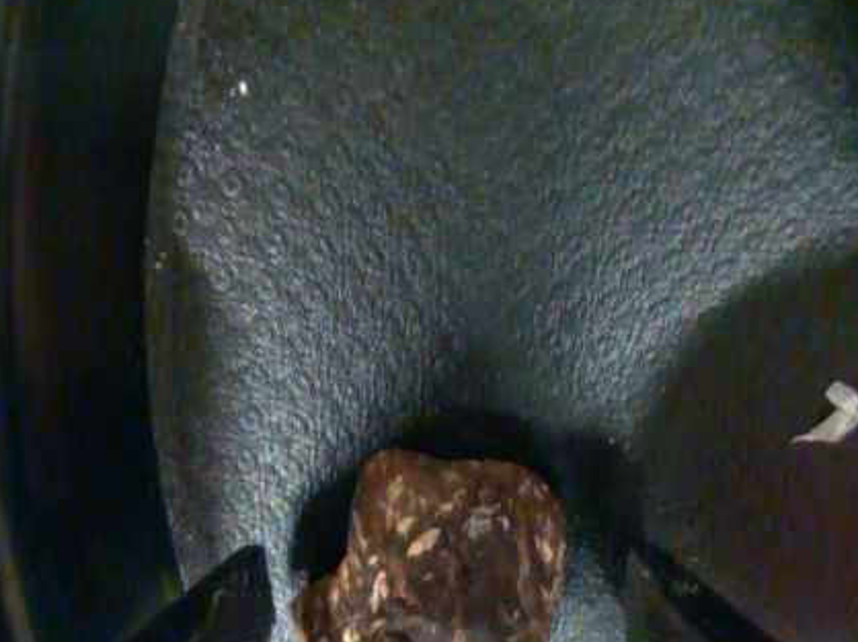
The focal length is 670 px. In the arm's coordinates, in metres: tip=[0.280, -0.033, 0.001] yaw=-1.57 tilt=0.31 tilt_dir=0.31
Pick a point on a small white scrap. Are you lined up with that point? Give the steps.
Small white scrap: at (854, 411)
Spot straight below the gripper: (445, 579)
Error right in the image ≈ 0.057 m
Error up in the image ≈ 0.025 m
Image right, in the arm's axes = (cos(yaw), sin(yaw)) = (cos(-1.57), sin(-1.57)) = (0.001, -1.000)
Image up, in the arm's axes = (-sin(yaw), cos(yaw)) = (1.000, 0.001)
Move = error right × image right + error up × image up = 0.057 × (0.001, -1.000) + 0.025 × (1.000, 0.001) = (0.025, -0.057) m
Target = tip + move = (0.280, -0.033) + (0.025, -0.057) = (0.305, -0.090) m
Length of the move = √(0.025² + (-0.057)²) = 0.062 m
Lined up (within 0.02 m)? 0.062 ≥ 0.02, so no
